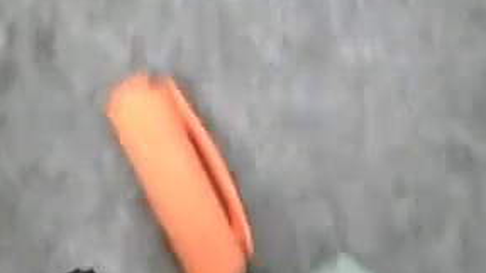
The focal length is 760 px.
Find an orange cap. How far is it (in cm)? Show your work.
Location: (178, 167)
Opposite edges: (147, 200), (225, 161)
Span in pixels = sqrt((225 - 147)^2 + (200 - 161)^2) = 87 px
Actual span ≈ 1.7 cm
Depth = focal length * actual span / span in pixels = 760 * 1.7 / 87 = 14.9 cm
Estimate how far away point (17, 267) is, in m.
0.152
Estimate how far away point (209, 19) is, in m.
0.153
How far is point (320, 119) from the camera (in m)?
0.159
